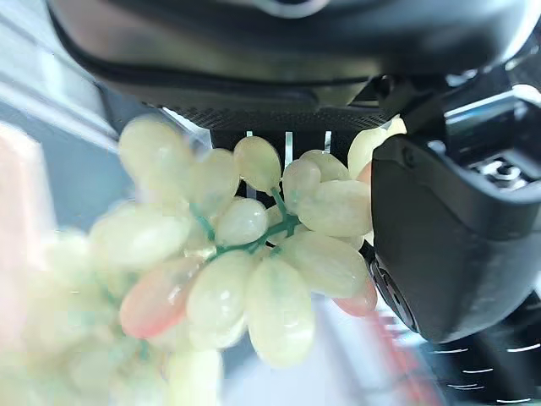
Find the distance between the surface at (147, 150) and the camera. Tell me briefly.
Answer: I'd estimate 98 millimeters.
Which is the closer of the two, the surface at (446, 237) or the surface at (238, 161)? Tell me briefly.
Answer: The surface at (446, 237), by the look of it.
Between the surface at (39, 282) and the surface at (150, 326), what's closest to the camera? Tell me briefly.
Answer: It looks like the surface at (150, 326) is nearer.
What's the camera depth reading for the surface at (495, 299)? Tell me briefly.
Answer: 56 millimeters, roughly.
